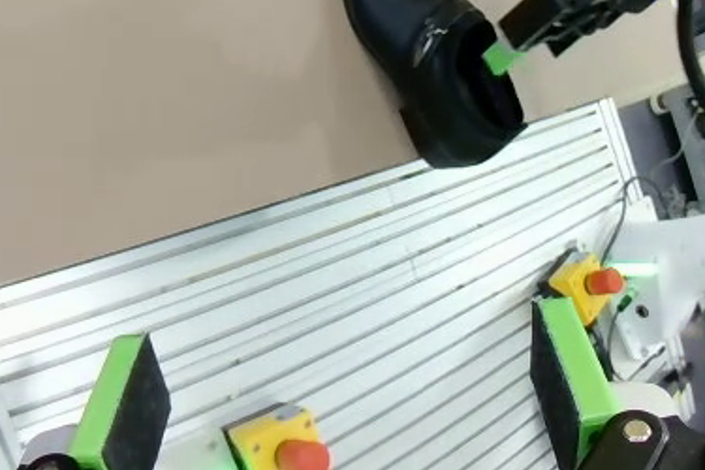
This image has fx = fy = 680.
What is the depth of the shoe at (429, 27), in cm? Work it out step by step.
Real size ≈ 10.2 cm
Edge pixels: (372, 58), (470, 6)
Size in pixels = sqrt((470 - 372)^2 + (58 - 6)^2) = 111 px
Depth = focal length * real size / size in pixels = 680 * 10.2 / 111 = 62.5 cm
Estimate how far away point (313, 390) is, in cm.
67.8
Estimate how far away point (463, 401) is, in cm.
78.6
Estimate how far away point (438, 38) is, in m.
0.578
